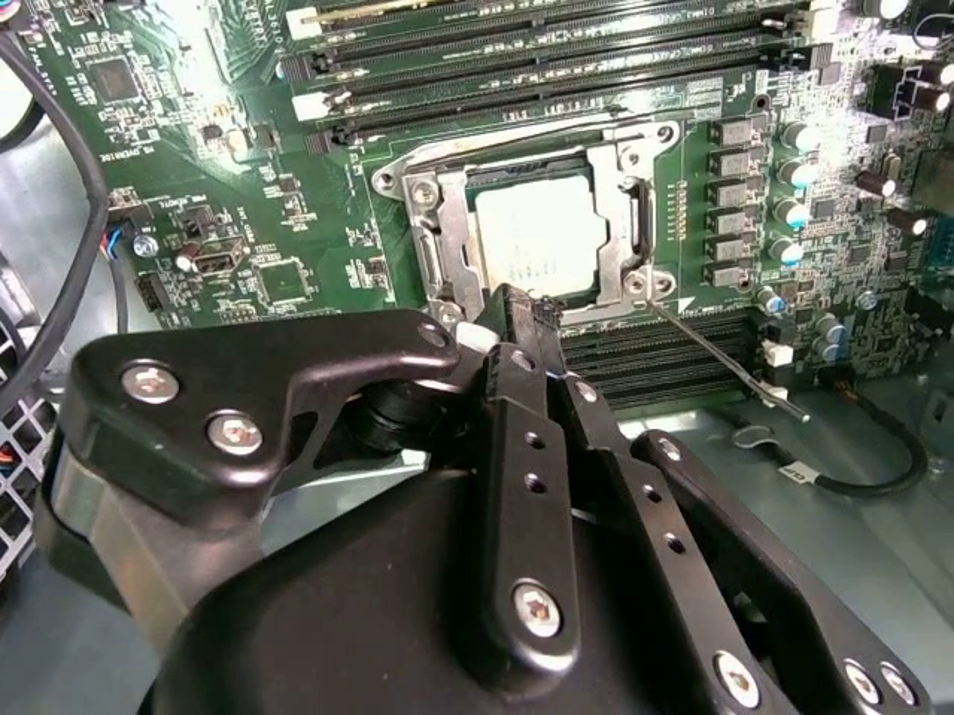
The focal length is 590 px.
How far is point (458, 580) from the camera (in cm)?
7.2
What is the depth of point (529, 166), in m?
0.195
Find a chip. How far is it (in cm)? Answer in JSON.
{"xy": [114, 81], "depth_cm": 17.8}
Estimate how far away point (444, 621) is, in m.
0.067
